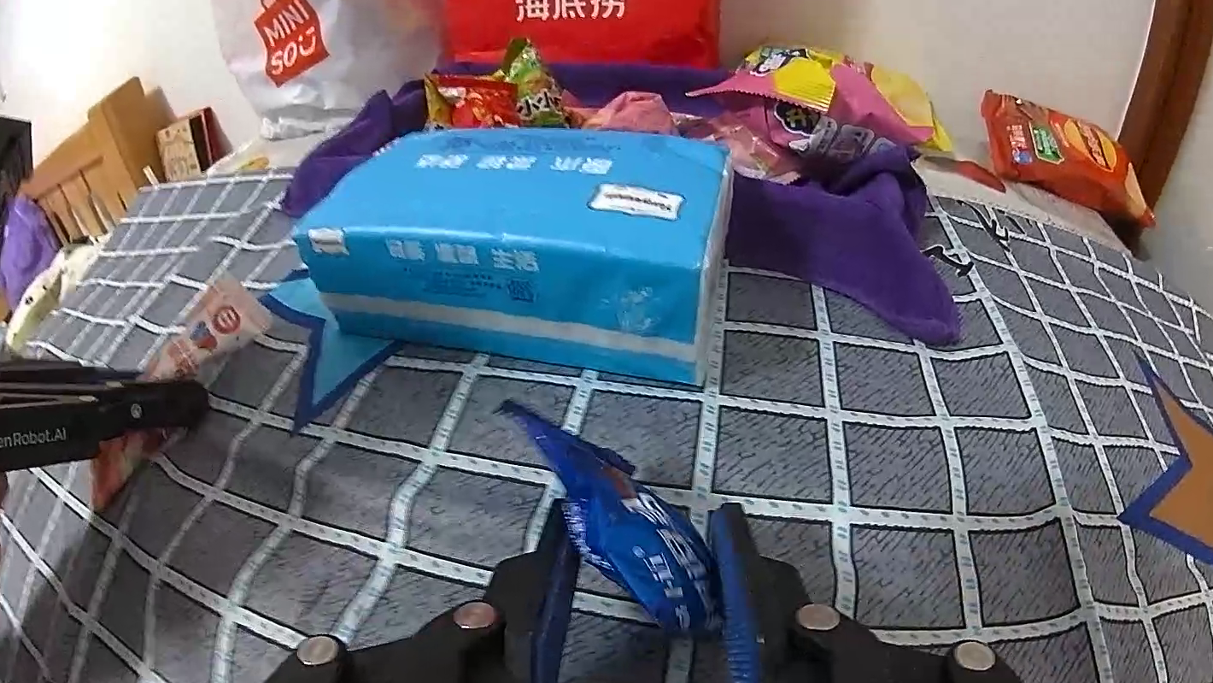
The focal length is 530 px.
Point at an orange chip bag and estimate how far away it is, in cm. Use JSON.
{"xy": [1051, 150], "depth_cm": 32.8}
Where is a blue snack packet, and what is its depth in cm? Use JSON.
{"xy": [638, 539], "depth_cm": 10.0}
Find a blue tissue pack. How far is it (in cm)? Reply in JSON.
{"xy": [562, 246], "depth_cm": 14.6}
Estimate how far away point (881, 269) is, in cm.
20.5
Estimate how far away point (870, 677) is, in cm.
6.1
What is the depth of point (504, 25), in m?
0.359
